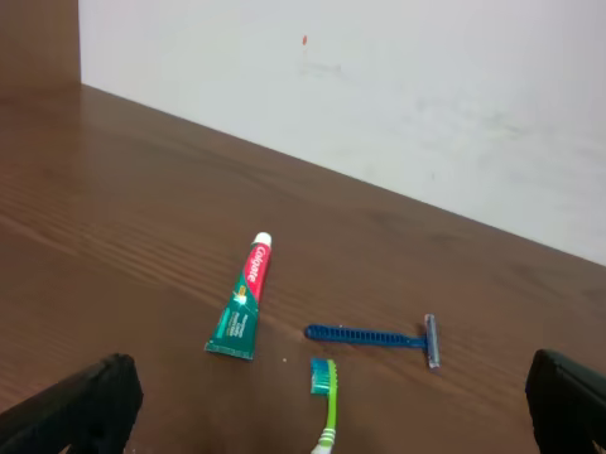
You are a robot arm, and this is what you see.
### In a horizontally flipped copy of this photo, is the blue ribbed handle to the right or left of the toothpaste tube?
left

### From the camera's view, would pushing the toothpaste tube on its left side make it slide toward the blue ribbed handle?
yes

